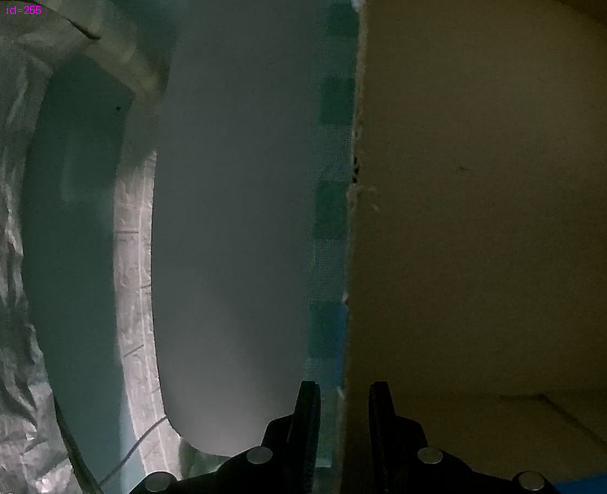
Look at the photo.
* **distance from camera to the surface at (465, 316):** 152 mm.
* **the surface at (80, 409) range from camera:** 350 mm.
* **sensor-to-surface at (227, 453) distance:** 159 mm.
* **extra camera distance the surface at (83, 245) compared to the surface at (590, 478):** 315 mm.
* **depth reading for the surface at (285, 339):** 157 mm.
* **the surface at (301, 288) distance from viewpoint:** 157 mm.
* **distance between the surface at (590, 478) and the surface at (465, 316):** 103 mm.
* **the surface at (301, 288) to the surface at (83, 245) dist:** 379 mm.
